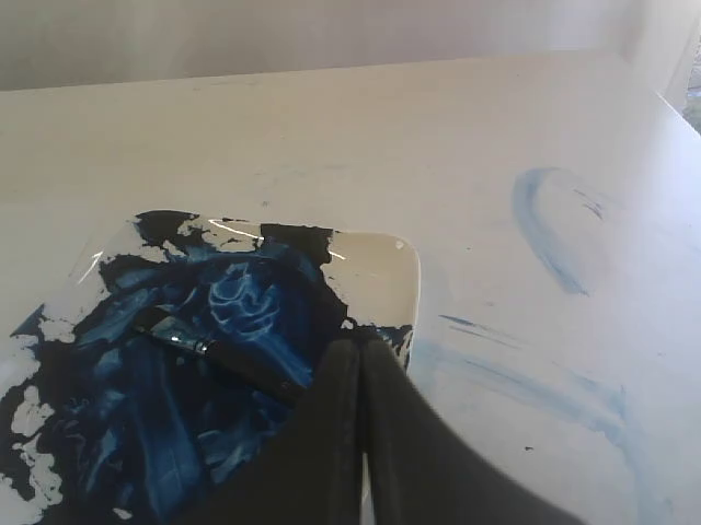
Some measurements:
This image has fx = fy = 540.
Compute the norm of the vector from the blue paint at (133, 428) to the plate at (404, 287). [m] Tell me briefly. My estimate is 0.172 m.
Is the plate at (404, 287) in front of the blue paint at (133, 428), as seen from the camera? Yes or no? No
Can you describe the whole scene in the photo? A pale, shallow tray smeared with dark blue and black paint sits on a white surface, with a dark-handled brush lying in it. Light blue streaks mark the surface to the right. Dark gripper fingers reach in from the bottom of the view.
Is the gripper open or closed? The gripper looks closed, with its two fingertips together.
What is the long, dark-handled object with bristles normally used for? Applying paint.
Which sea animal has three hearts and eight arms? An octopus has three hearts and eight arms.
